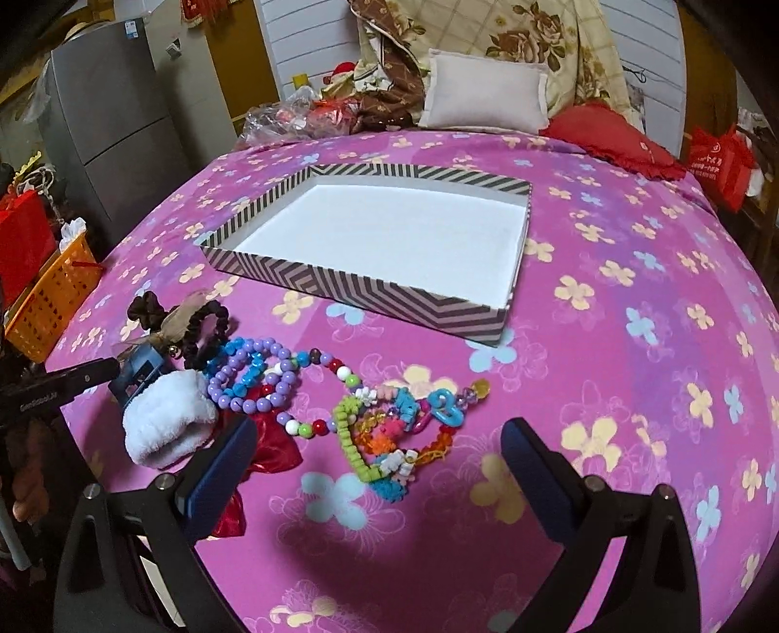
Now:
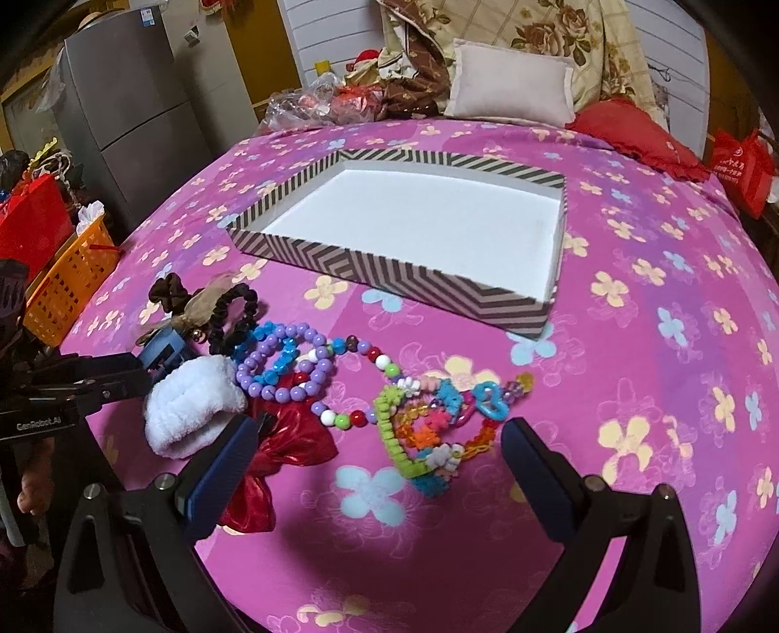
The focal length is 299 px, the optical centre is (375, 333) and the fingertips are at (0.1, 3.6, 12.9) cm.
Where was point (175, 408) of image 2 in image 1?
[152, 420]
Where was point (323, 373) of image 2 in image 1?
[287, 385]
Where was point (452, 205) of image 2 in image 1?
[417, 217]
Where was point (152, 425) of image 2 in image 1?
[132, 437]
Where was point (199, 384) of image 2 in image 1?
[173, 397]
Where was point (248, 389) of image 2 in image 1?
[218, 402]
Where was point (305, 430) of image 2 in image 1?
[271, 439]
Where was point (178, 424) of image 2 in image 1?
[156, 435]
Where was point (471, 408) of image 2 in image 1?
[427, 415]
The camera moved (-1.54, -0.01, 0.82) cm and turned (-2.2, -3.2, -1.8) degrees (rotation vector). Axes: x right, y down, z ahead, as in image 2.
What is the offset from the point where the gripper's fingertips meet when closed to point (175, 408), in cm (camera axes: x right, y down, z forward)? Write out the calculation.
In image 1: (152, 420)
Lens distortion: too large to triangulate
Depth by eye ≈ 15.5 cm
Right of the camera ≈ -12.8 cm
Down from the camera ≈ 4.8 cm
Offset = (right, down, depth) − fingertips = (-12.8, 4.8, 15.5) − (0.1, 3.6, 12.9) = (-12.9, 1.2, 2.6) cm
Between the fingers? no
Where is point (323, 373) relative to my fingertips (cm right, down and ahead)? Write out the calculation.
In image 1: (287, 385)
Lens distortion: too large to triangulate
Depth by eye ≈ 18.4 cm
Right of the camera = (x − centre x) × depth ÷ focal length = (323 − 375) × 18.4 ÷ 299 = -3.2 cm
Down from the camera = (y − centre y) × depth ÷ focal length = (373 − 333) × 18.4 ÷ 299 = 2.5 cm
Offset = (right, down, depth) − fingertips = (-3.2, 2.5, 18.4) − (0.1, 3.6, 12.9) = (-3.3, -1.1, 5.5) cm
Between the fingers? no
